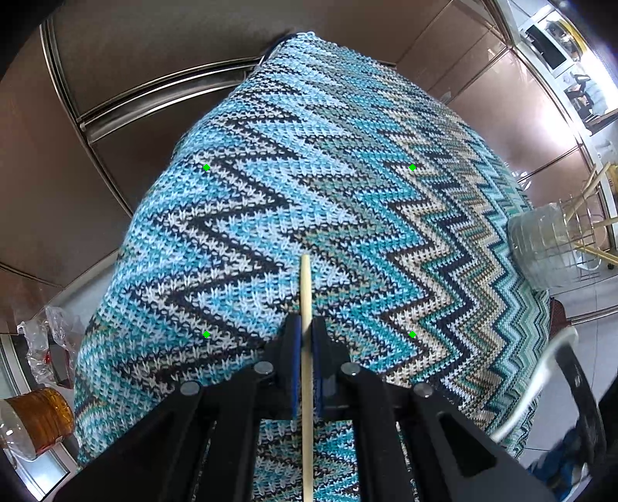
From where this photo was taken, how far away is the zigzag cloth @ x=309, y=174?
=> ~14.6 cm
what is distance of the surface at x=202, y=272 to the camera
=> ~11.1 cm
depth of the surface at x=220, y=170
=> ~12.6 cm
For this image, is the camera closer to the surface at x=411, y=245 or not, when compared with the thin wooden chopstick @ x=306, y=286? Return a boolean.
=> False
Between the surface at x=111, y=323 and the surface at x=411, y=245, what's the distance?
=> ~19.5 cm
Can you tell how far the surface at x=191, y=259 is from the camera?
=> ~11.0 cm
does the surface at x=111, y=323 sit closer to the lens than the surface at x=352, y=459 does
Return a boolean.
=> True
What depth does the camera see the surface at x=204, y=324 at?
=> ~10.5 cm
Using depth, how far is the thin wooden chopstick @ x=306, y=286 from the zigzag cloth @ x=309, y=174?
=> ~7.2 cm
